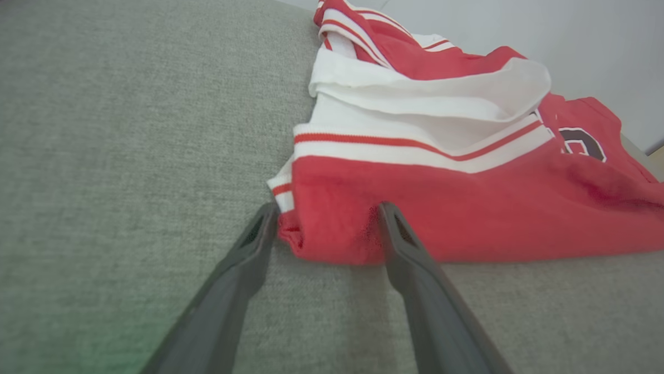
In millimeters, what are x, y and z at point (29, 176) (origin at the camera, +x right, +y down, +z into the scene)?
(-97, -4, 79)

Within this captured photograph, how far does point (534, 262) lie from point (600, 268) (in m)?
0.061

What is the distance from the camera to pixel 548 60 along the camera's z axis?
0.594 metres

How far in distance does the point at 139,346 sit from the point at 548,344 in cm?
16.2

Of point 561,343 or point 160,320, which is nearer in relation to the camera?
point 160,320

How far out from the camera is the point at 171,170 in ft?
0.322

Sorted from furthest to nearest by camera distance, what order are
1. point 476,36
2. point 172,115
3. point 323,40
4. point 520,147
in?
point 476,36 → point 323,40 → point 520,147 → point 172,115

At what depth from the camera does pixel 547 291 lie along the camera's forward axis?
13.5cm

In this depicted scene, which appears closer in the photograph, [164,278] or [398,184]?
[164,278]

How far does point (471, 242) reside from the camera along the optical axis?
0.408ft

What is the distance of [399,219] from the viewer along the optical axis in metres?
0.097

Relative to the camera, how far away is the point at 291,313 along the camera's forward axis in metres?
0.086

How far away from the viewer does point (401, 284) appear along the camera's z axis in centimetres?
8.1

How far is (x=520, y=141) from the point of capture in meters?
0.153

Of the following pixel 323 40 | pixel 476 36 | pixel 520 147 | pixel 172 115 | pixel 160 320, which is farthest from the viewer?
pixel 476 36

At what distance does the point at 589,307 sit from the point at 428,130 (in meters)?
0.131

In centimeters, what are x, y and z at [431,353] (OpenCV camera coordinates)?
(2.3, 3.9, 6.0)

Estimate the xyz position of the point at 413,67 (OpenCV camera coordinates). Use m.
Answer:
(0.066, -0.097, 0.225)

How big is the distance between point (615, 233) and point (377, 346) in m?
0.180

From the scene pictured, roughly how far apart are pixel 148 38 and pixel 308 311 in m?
0.156

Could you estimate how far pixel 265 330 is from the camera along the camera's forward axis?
80 mm

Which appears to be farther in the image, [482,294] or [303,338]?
[482,294]
